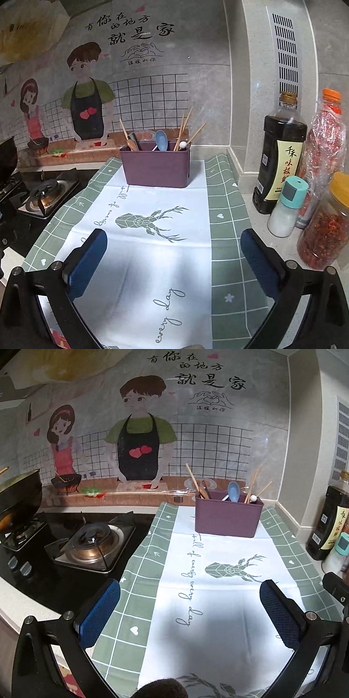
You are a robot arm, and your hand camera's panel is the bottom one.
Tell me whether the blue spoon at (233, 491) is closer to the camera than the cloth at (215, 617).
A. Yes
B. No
B
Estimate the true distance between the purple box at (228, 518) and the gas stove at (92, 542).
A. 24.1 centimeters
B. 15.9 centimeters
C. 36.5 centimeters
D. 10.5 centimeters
C
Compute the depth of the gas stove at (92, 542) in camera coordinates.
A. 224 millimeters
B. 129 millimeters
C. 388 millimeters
C
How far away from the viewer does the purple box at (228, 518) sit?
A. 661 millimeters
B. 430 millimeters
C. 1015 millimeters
B
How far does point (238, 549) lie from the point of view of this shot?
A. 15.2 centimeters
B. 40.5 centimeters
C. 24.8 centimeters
B
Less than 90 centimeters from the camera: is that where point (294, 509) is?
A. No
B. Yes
B
